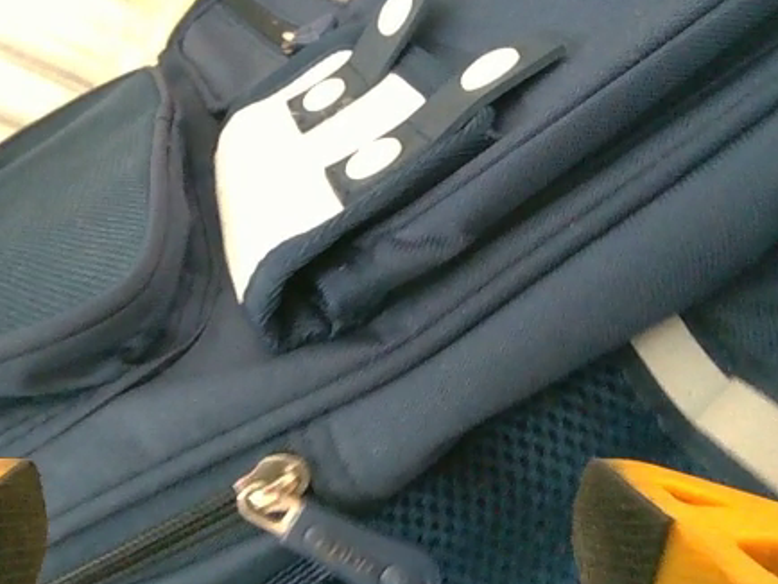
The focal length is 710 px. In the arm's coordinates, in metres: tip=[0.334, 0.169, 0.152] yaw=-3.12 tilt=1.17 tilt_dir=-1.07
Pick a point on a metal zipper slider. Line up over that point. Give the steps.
Metal zipper slider: at (393, 574)
Going straight down, the gripper lands at: (570, 528)
Offset right in the picture ≈ -0.020 m
Offset up in the picture ≈ -0.008 m
Picture right, in the arm's axes = (cos(yaw), sin(yaw)) = (cos(-3.12), sin(-3.12)) = (-1.000, -0.022)
Picture up, in the arm's axes = (-sin(yaw), cos(yaw)) = (0.022, -1.000)
Move = offset right × picture right + offset up × picture up = -0.020 × (-1.000, -0.022) + (-0.008) × (0.022, -1.000) = (0.020, 0.008) m
Goal = tip + move = (0.334, 0.169) + (0.020, 0.008) = (0.354, 0.177) m
Distance to move = √(0.020² + 0.008²) = 0.022 m
Lined up to begin with (within 0.02 m)? 0.022 ≥ 0.02, so no
